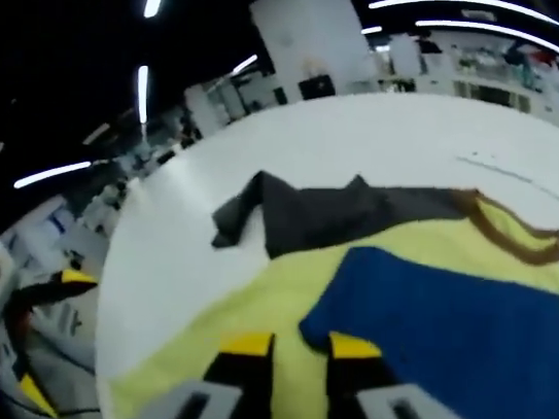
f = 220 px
The point at (x=217, y=79) and the grey sleeve at (x=307, y=219) are 244.5 inches apart.
From the lens, the point at (x=252, y=147) is about 24.5 inches away.
The actual distance between the point at (x=354, y=293) and the point at (x=210, y=126) is close to 243.1 inches.
The estimated depth of the grey sleeve at (x=307, y=219) from the camera is 8.5 inches.
